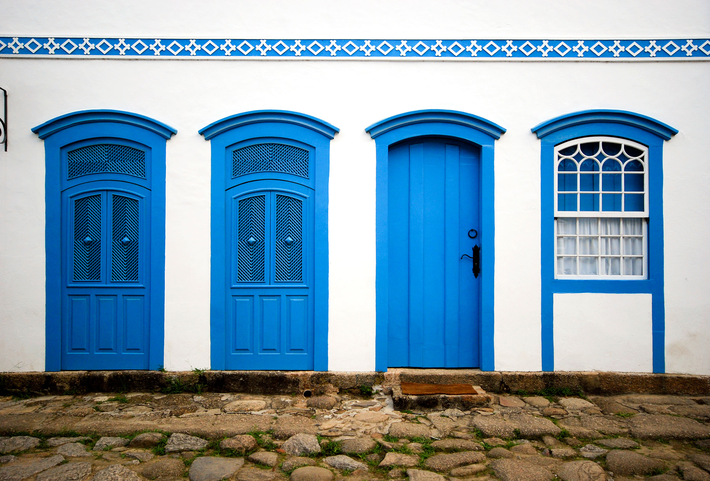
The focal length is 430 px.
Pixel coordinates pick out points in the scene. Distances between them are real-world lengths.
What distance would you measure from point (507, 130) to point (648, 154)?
1.61 metres

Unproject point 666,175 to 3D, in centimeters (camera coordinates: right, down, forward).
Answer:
(352, -73, 484)

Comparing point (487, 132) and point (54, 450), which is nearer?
point (54, 450)

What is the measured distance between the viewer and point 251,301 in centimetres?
490

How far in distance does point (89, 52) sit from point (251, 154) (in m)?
2.17

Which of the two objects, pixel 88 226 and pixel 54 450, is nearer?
pixel 54 450

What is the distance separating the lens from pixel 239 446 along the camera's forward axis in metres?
3.48

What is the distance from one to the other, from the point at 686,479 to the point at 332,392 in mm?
3076

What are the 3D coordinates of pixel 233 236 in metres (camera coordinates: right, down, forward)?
(-1.39, -0.04, 4.90)

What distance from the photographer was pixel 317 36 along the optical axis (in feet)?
16.0

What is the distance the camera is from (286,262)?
4.91m

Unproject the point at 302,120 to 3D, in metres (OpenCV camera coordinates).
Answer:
(-0.59, -1.35, 4.84)

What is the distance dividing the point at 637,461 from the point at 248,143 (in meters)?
4.65

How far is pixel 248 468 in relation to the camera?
323 centimetres

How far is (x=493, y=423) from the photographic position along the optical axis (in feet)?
12.8

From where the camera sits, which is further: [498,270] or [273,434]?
[498,270]

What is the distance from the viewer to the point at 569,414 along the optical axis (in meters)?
4.15

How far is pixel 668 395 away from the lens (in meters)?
4.65

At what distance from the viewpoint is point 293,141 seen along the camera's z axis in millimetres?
4902

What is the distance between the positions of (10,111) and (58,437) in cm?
364

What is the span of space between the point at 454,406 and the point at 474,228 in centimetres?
199
